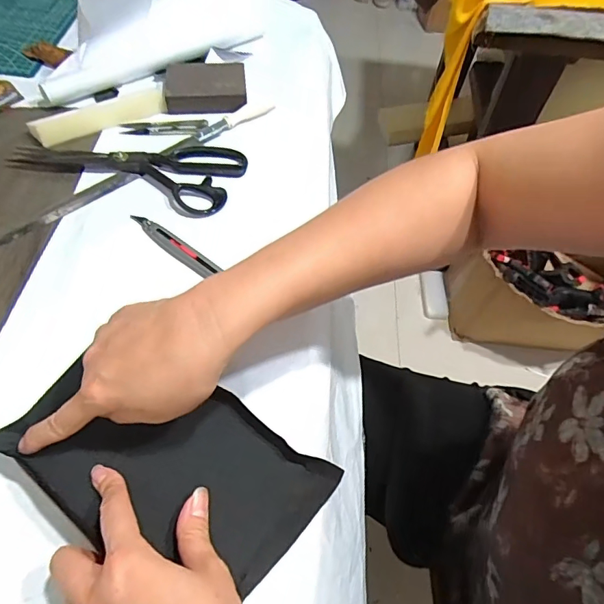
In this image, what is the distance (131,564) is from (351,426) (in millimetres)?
227

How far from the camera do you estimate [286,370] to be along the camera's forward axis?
40.0 cm

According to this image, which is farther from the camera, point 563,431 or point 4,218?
point 4,218

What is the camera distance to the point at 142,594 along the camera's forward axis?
0.760 ft

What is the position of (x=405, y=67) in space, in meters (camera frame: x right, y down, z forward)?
(0.424, -0.964, 1.925)

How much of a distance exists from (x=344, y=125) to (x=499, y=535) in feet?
6.370

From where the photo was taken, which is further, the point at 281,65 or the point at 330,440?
the point at 281,65

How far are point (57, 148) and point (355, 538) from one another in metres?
0.510

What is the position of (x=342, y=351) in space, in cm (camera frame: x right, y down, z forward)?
(4.0, 4.9, 46.2)

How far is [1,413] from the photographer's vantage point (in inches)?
14.08

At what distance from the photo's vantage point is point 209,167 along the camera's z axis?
1.713 feet

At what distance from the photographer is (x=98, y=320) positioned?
0.425 metres

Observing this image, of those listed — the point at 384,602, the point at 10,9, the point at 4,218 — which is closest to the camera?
the point at 4,218

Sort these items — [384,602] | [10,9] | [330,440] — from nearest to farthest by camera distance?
1. [330,440]
2. [10,9]
3. [384,602]

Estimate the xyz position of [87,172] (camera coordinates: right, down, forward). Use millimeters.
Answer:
(-235, -141, 512)

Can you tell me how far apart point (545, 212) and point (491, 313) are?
0.939 m

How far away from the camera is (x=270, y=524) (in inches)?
12.18

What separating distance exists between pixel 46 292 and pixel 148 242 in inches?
4.04

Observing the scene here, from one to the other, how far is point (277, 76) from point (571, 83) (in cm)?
56.6

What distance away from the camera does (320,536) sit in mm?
339

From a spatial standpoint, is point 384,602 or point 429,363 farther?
point 429,363

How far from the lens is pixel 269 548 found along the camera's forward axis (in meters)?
0.299

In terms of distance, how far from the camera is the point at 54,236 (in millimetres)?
465
